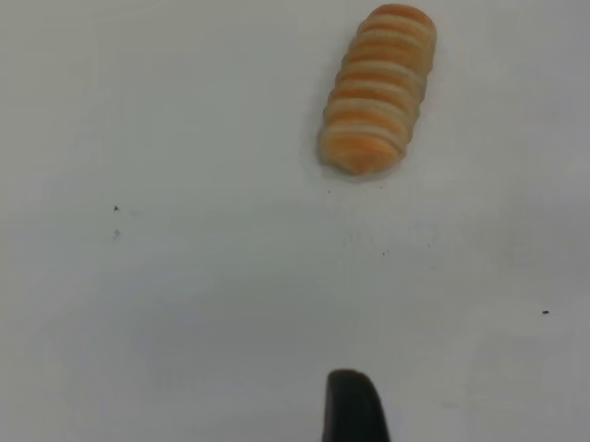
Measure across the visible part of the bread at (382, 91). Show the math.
Actual size ≈ 6.5 cm
Edge pixels: (336, 76), (420, 104)
Apparent size = √((420 - 336)² + (104 - 76)²) = 89 px
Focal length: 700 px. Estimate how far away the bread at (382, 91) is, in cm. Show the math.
Distance = focal length × actual size / apparent size = 700 × 6.5 / 89 = 51.1 cm
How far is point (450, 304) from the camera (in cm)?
45.1
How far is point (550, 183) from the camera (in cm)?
49.2
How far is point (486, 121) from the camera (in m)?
0.523
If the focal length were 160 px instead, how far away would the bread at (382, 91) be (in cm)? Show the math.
Distance = focal length × actual size / apparent size = 160 × 6.5 / 89 = 11.7 cm
